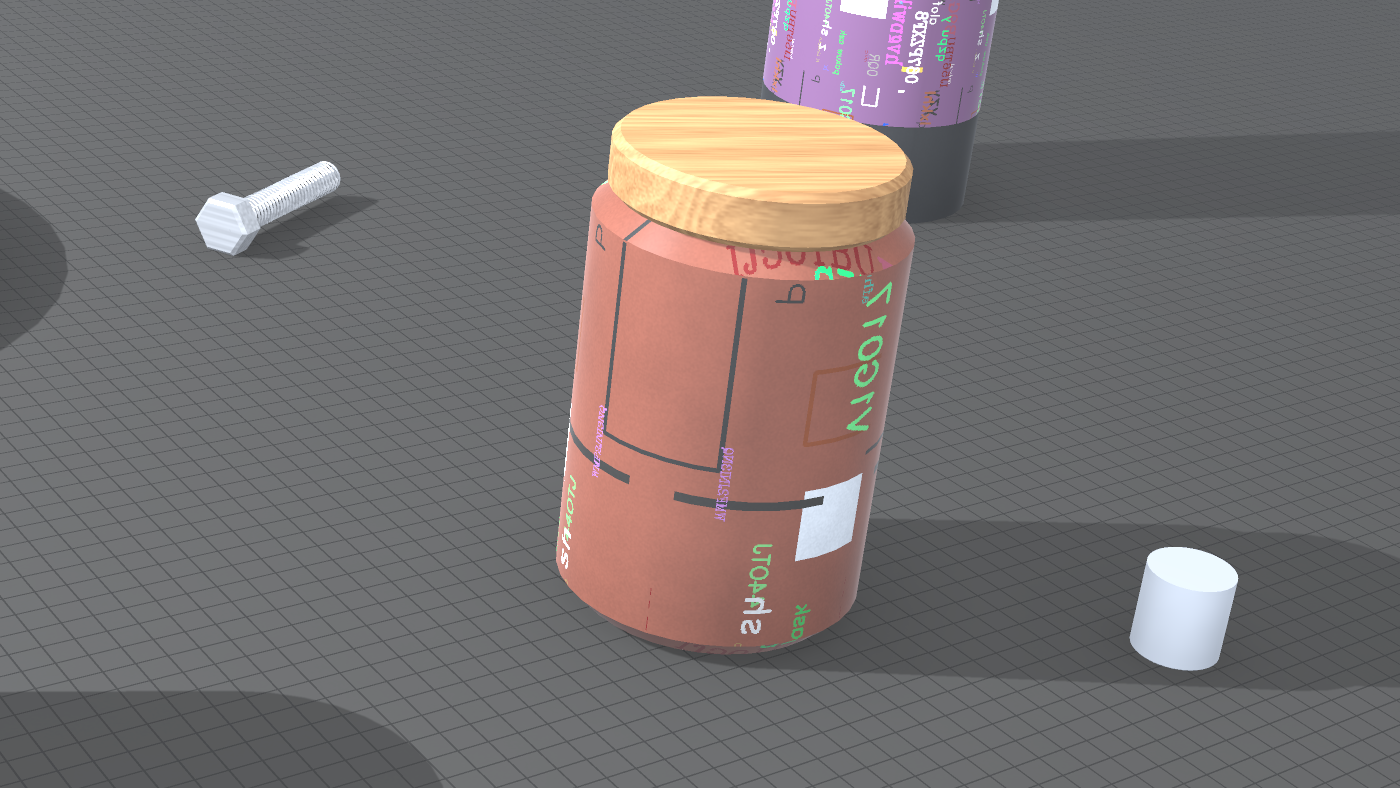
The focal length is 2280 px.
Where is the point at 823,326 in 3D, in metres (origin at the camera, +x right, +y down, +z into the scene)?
(0.030, -0.016, 0.547)

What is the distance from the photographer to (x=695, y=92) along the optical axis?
1.028 meters

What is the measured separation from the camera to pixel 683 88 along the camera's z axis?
103.1 centimetres

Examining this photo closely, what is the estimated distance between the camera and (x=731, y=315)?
542mm

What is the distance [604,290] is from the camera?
56.1 centimetres

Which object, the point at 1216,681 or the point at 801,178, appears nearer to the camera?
the point at 801,178

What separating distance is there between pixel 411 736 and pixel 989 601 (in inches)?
6.91

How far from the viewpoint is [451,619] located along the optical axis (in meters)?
0.588

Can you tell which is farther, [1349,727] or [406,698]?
[1349,727]

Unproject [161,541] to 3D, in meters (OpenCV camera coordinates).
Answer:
(-0.143, 0.039, 0.607)

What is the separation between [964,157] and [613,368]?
38.0cm

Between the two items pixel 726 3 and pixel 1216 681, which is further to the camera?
pixel 726 3

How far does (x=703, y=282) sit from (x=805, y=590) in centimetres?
9.0

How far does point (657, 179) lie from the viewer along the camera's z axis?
541mm

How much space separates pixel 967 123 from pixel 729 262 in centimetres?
38.3

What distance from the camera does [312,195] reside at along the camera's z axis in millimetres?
831

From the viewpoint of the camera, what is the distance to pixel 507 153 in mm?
923

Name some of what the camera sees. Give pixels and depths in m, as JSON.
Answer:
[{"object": "bolt", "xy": [246, 216], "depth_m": 0.788}, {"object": "cap", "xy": [1183, 608], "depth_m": 0.600}]
